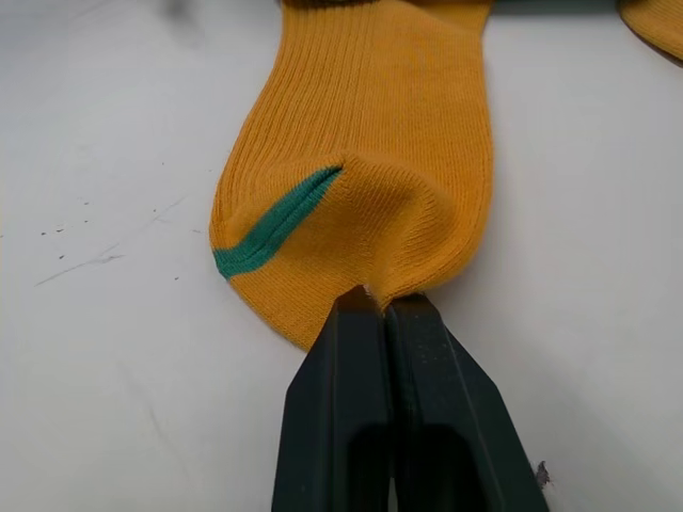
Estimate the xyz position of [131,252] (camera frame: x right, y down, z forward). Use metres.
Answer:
(-0.056, -0.001, 0.112)

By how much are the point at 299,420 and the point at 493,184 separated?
0.281ft

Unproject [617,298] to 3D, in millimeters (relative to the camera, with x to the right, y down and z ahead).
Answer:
(68, 10, 100)

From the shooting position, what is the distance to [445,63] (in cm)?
14.5

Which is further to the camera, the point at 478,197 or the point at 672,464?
the point at 478,197

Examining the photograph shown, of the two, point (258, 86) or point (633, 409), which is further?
point (258, 86)

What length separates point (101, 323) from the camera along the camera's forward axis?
0.101m

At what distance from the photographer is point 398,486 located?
0.210ft

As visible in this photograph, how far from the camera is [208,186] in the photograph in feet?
0.399

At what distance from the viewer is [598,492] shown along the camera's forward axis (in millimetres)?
79

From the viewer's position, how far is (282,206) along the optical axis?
3.81 inches

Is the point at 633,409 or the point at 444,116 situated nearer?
the point at 633,409

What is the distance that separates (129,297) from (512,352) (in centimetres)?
9.3

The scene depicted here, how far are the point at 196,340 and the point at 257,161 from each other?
0.181 ft

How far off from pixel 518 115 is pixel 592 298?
0.209ft

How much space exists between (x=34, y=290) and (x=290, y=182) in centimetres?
7.4

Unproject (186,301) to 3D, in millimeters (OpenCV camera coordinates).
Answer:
(-38, 11, 102)

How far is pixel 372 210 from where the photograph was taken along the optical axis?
9.4 cm

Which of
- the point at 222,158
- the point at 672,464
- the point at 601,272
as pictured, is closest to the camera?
the point at 672,464

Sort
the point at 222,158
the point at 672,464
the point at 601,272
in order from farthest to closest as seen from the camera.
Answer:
the point at 222,158 → the point at 601,272 → the point at 672,464

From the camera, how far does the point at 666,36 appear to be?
0.150 metres

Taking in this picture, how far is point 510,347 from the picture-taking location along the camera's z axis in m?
0.094
